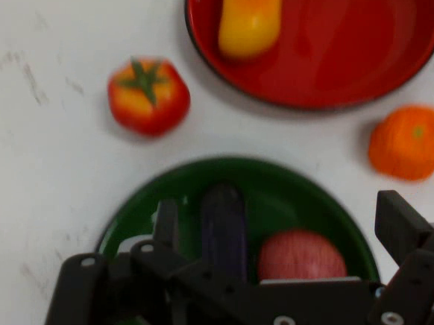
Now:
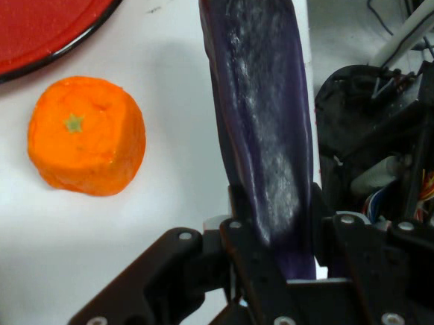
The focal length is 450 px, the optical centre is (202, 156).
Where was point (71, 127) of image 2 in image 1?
[416, 135]
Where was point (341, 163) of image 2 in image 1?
out of view
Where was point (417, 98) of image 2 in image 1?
out of view
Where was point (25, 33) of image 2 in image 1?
[354, 74]
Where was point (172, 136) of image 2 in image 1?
out of view
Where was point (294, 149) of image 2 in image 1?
out of view
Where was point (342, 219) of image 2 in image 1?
on the gripper
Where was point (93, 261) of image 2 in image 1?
hidden
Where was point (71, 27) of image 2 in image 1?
[390, 72]
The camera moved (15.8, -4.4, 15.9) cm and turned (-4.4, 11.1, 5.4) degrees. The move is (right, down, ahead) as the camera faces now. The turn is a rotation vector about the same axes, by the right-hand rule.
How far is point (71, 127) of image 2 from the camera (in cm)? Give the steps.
Match in image 1: (416, 135)
Lens distortion: small
With the camera's turn undone = (416, 135) rotated by (4.4, -11.1, -5.4) degrees = (314, 88)
Disparity in x = 314 - 71 = 243 px
Pixels from centre = 314 - 202 = 112 px
Depth = (focal length * move right - pixels from centre * move ahead) / disparity = (450 * 15.8 - 112 * 15.9) / 243 = (7110 - 1780.8) / 243 = 5329.2 / 243 = 21.9 cm
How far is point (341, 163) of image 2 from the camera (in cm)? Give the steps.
Match in image 1: out of view, so can't triangulate
Depth by eye ≈ 70.3 cm
